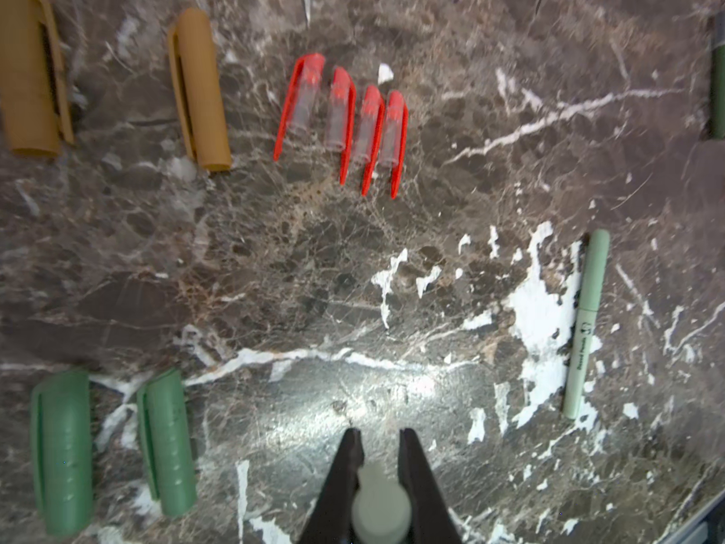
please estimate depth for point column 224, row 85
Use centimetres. 14.1
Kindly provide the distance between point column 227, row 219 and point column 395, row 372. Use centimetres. 11.9
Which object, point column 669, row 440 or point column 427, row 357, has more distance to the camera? point column 669, row 440
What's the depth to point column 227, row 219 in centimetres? 14.5
